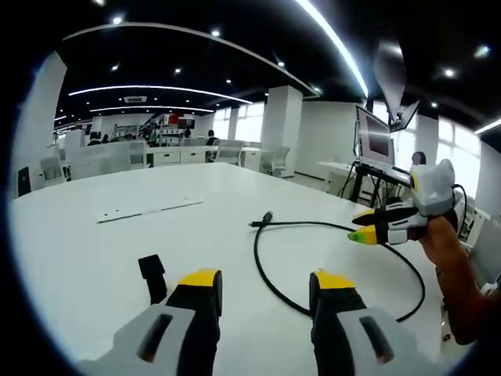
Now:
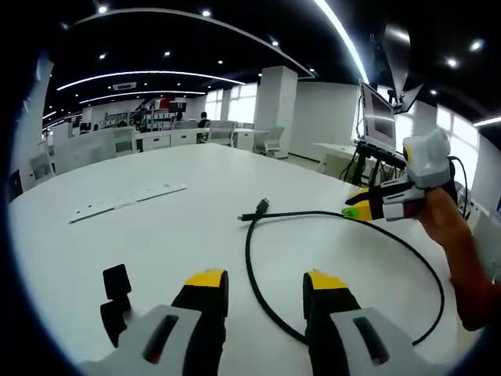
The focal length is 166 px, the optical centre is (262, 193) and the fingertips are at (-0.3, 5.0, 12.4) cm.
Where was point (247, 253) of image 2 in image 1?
[255, 250]
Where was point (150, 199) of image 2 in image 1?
[172, 209]
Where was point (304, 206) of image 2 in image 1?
[305, 217]
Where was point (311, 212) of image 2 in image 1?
[311, 222]
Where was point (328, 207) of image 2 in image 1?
[327, 219]
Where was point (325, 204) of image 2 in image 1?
[325, 217]
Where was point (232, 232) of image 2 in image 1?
[241, 236]
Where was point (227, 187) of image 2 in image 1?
[238, 202]
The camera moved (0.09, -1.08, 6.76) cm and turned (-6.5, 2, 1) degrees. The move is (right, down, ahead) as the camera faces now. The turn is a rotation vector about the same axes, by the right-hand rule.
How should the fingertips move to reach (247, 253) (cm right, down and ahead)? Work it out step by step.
In image 1: (255, 250)
Lens distortion: small
Corrected for the turn = (255, 250) rotated by (6.5, -2, -1) degrees = (250, 230)
Parallax in y = 230 - 253 = -23 px
Pixels from centre = 230 - 193 = 37 px
Depth = (focal length * move down - pixels from centre * move ahead) / parallax = (166 * (-1.08) - 37 * 6.76) / (-23) = (-179.28 - 250.12) / (-23) = -429.4 / (-23) = 18.7 cm
Right of the camera: about -1.8 cm
Down from the camera: about 7.2 cm
From the fingertips = (right, down, depth) - fingertips = (-1.8, 7.2, 18.7) - (-0.3, 5.0, 12.4) = (-1.5, 2.2, 6.3) cm
Between the fingers? no
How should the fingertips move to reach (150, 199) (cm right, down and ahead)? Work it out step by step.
In image 1: (172, 209)
Lens distortion: too large to triangulate
Depth by eye: about 27.5 cm
Right of the camera: about -22.2 cm
Down from the camera: about 1.2 cm
From the fingertips = (right, down, depth) - fingertips = (-22.2, 1.2, 27.5) - (-0.3, 5.0, 12.4) = (-21.9, -3.8, 15.1) cm
Between the fingers? no
